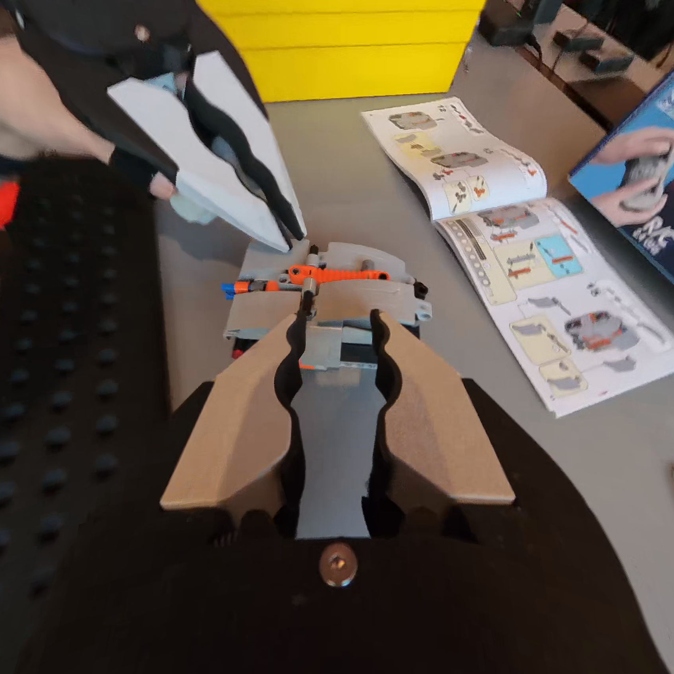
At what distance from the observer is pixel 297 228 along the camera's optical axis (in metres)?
0.192

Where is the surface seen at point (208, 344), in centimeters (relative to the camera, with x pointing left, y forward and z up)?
(9.0, 22.5, -0.7)

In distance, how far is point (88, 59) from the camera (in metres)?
0.144

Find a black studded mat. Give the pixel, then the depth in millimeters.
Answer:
(66, 332), 204 millimeters

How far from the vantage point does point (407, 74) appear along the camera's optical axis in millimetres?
370

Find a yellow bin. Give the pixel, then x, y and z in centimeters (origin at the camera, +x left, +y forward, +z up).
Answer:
[334,23], at (0.3, 31.6, 30.2)

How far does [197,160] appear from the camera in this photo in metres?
0.160

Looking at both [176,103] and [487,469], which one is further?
[176,103]

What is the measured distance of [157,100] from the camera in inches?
6.10

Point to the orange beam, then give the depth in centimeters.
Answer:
[337, 274], 17.9 centimeters

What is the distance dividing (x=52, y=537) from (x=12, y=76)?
0.225m

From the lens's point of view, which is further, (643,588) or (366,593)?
(643,588)

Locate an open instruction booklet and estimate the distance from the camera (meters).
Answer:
[539,250], 0.270 meters

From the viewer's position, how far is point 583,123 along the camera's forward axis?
0.378 m

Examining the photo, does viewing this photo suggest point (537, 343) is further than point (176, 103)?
Yes

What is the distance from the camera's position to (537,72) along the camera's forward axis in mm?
433

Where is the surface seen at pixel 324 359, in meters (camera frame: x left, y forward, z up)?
(0.007, 0.180, -0.014)

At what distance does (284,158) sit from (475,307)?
9.37 inches

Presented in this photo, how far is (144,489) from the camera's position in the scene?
65 millimetres

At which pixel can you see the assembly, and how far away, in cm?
(358, 299), 16.9 cm

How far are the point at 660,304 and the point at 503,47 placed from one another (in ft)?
1.460

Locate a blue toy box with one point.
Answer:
(662, 167)

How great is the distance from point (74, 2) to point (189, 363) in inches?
7.05
